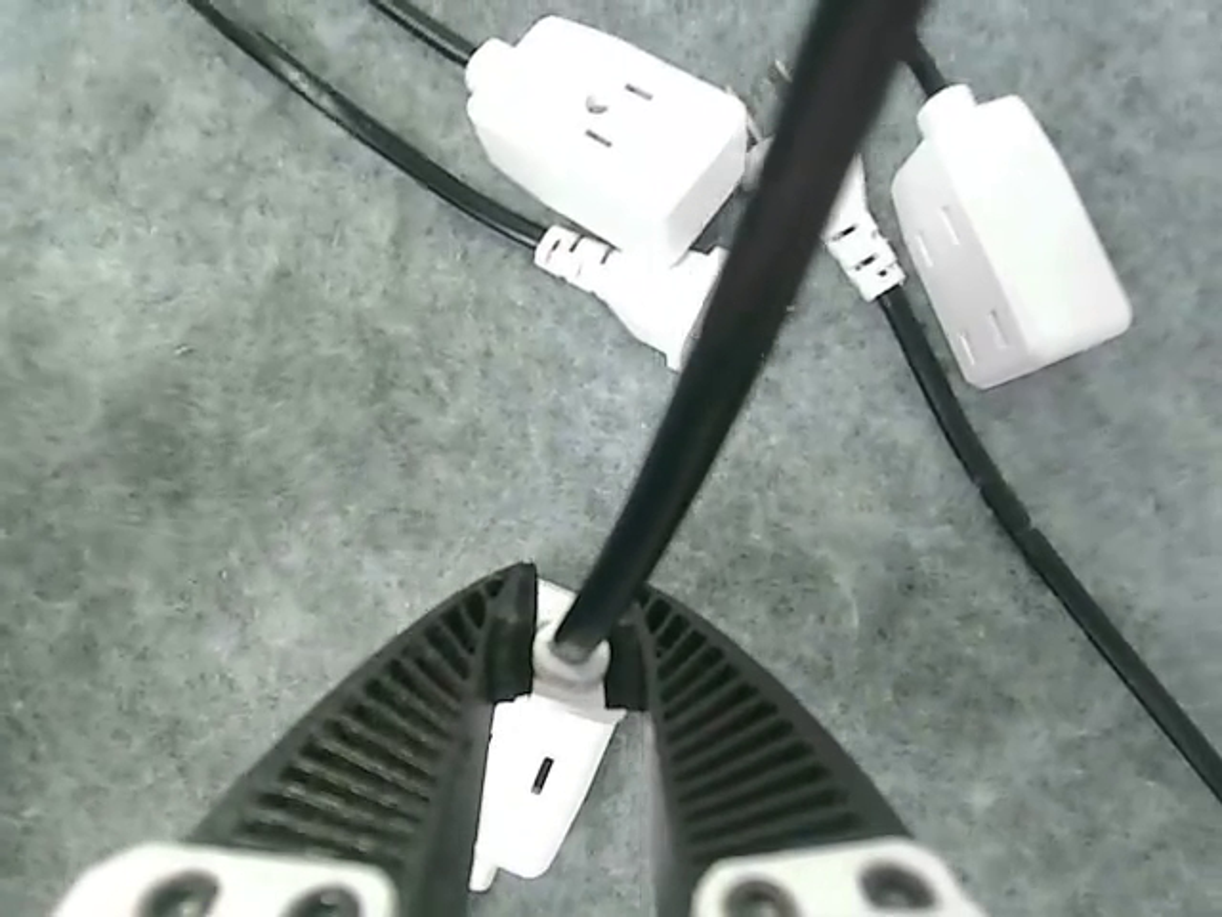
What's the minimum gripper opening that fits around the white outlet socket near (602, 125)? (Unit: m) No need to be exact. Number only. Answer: 0.03
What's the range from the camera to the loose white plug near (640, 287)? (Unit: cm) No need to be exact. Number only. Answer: 17
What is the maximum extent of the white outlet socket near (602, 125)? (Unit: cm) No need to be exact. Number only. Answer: 6
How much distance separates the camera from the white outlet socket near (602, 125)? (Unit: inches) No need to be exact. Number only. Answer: 6
